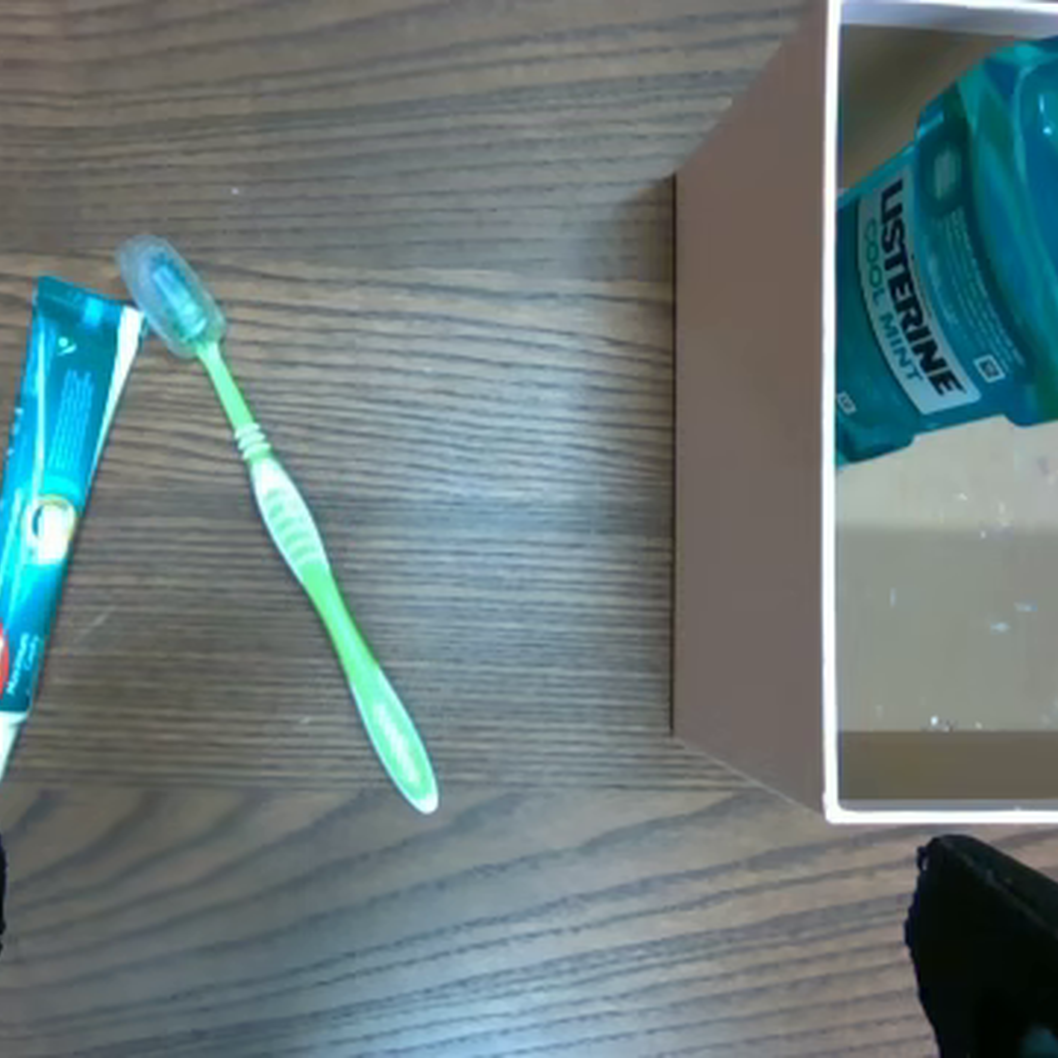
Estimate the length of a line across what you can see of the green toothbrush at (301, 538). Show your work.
Real size ≈ 18.4 cm
Opposite edges: (142, 238), (437, 793)
Size in the image = √((437 - 142)² + (793 - 238)²) = 629 px
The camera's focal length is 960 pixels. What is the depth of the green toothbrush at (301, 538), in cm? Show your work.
Depth = focal length · real size / size in the image = 960 · 18.4 / 629 = 28.1 cm
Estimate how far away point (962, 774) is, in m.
0.239
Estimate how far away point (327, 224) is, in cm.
29.9
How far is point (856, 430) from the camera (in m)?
0.257
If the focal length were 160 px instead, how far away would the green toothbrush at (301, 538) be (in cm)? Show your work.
Depth = focal length · real size / size in the image = 160 · 18.4 / 629 = 4.7 cm
